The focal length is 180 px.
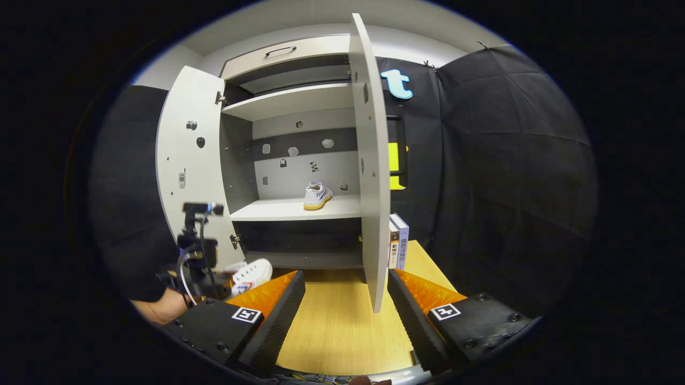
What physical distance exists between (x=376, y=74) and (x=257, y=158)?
0.708 metres

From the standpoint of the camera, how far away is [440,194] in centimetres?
97.7

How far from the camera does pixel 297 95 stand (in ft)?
1.432

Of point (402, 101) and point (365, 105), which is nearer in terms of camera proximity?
point (365, 105)

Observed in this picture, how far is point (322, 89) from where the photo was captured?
40.8cm

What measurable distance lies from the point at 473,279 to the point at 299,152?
3.890ft

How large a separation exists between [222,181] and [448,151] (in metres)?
1.151

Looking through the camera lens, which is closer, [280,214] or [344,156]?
[280,214]

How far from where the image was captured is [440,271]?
1.719 ft

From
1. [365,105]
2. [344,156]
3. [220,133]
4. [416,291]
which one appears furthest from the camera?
[344,156]

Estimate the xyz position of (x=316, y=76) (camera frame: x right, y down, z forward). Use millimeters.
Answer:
(-113, -577, 543)

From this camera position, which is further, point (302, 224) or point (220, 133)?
point (302, 224)

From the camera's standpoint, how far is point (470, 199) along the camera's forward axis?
2.392 ft

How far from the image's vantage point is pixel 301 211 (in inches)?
21.12

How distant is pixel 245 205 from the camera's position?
63.3 cm

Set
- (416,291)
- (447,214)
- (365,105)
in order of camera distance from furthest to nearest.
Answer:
(447,214), (365,105), (416,291)

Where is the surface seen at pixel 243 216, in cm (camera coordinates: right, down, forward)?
(-33.5, 7.5, 50.3)

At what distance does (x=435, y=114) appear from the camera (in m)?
0.836

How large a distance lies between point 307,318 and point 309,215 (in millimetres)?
371

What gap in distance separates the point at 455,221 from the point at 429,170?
38.1 centimetres

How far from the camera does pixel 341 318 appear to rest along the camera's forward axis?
38.0 cm

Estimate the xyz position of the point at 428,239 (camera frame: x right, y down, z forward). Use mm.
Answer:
(605, 340, 1058)

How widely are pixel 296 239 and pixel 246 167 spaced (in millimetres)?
416
